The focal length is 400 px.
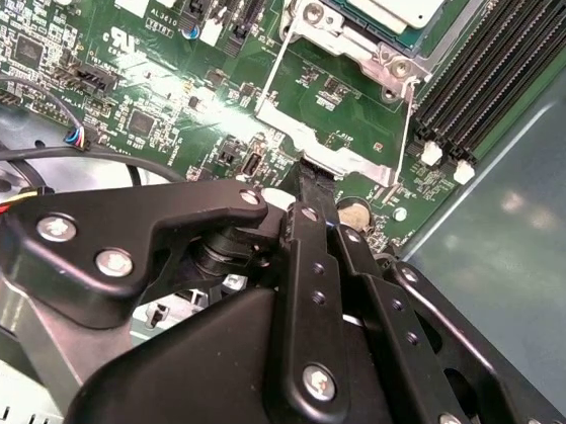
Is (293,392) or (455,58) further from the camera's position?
(455,58)

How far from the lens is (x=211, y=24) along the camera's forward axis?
6.40 inches

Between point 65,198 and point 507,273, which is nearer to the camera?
point 65,198

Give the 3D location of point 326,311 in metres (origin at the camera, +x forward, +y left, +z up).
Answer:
(0.083, -0.009, -0.021)

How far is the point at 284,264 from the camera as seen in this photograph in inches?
3.92

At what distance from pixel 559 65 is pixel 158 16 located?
18.4 cm

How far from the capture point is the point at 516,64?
0.182 m

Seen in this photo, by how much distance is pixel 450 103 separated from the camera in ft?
0.628

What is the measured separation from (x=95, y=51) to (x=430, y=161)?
0.166 meters

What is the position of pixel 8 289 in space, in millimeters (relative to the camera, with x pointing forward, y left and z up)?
(68, 48, -14)

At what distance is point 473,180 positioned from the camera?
21.1 cm

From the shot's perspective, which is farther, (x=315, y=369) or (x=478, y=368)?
(x=478, y=368)

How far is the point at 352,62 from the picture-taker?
7.33 inches

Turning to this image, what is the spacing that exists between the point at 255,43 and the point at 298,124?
4.4 cm

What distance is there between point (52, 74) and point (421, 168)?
0.191m

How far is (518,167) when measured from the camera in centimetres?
18.9

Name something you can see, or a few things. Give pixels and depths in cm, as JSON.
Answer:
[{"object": "case wall", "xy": [521, 201], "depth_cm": 18.7}, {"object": "cpu cover", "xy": [325, 137], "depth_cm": 20.5}]

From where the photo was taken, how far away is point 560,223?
0.642 ft
